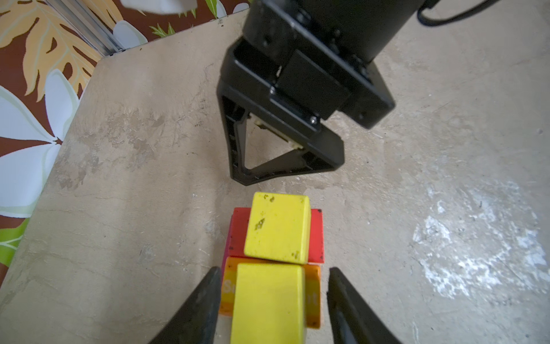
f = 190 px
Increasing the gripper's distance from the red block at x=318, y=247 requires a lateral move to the left.
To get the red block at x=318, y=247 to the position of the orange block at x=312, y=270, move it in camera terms 0.4 centimetres to the left, 1.0 centimetres down and 0.5 centimetres back.
